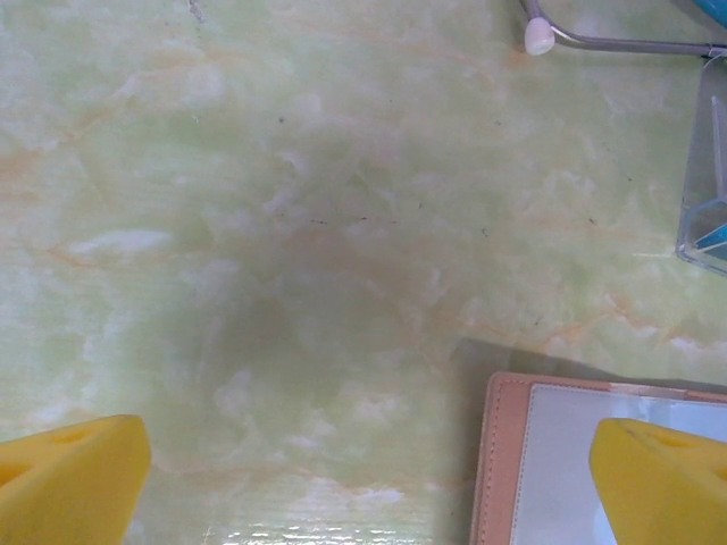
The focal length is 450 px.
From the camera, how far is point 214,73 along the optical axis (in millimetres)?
161

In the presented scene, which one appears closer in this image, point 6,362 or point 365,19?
point 6,362

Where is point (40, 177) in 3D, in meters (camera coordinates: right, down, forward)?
(-0.104, -0.031, 0.143)

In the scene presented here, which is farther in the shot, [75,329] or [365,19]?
[365,19]

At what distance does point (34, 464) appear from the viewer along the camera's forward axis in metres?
0.068

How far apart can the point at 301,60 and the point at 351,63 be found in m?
0.020

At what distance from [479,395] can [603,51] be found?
0.170 metres

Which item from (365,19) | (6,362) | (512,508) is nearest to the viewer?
(6,362)

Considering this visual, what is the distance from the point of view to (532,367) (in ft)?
0.589

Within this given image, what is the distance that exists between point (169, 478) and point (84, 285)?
2.67 inches

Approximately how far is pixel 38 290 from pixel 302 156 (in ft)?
0.319

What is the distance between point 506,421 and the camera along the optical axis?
15.5cm

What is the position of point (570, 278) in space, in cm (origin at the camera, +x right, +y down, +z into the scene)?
(8.8, 0.3, 18.9)

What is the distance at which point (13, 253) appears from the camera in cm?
13.8

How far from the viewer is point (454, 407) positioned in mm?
169

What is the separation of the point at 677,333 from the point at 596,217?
6.5cm

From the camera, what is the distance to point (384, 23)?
0.180 meters

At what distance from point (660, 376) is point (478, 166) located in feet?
0.404

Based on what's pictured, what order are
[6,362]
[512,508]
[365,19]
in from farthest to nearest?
[365,19], [512,508], [6,362]

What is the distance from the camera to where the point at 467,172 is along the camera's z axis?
0.597 ft

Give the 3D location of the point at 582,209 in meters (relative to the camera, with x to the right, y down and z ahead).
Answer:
(0.096, -0.027, 0.194)

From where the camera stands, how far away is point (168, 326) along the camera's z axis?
147 mm

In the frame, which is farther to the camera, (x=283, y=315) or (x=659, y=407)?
(x=659, y=407)
